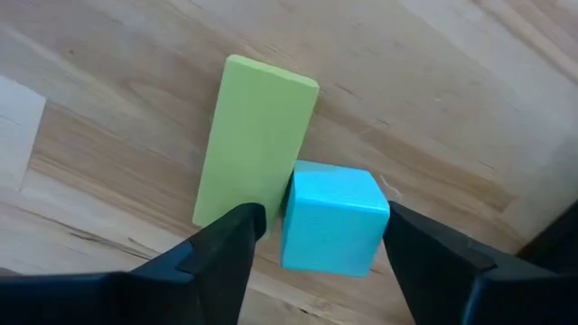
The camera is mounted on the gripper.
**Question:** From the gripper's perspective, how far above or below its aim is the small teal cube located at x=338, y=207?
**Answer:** up 0.011m

